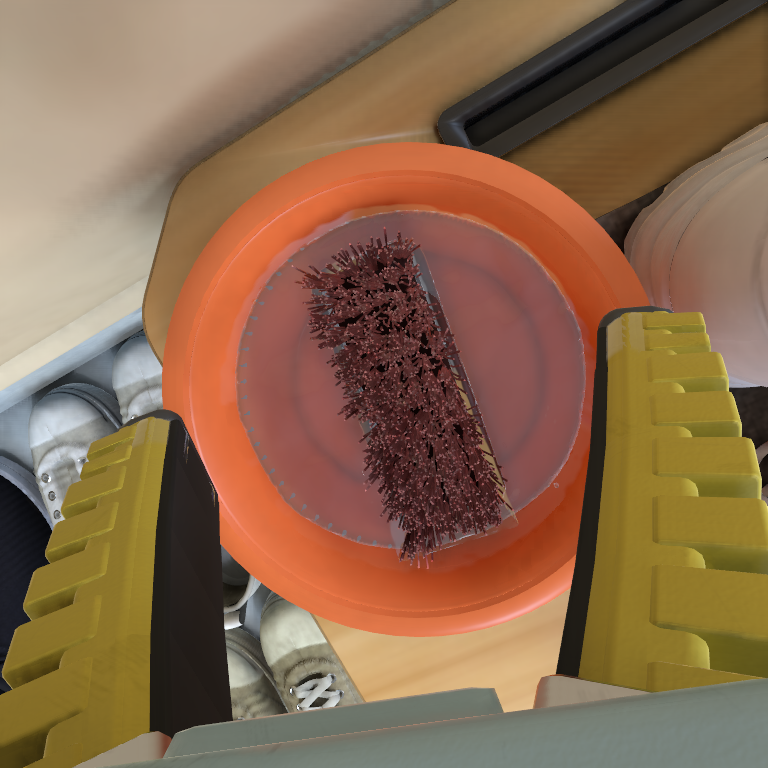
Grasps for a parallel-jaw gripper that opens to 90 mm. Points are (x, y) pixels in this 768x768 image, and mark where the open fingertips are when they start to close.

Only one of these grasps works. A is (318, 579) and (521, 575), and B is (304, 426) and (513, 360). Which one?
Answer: B

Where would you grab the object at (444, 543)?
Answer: [[319, 428], [499, 364]]

